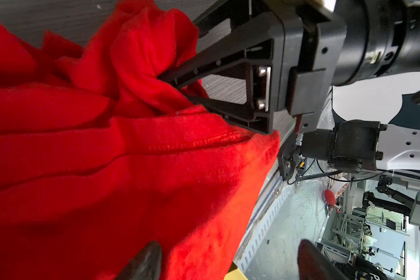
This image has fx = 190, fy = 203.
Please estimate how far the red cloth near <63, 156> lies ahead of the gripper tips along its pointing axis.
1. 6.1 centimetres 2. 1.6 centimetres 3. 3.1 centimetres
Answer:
3.
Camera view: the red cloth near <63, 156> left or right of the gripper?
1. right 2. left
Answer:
2.
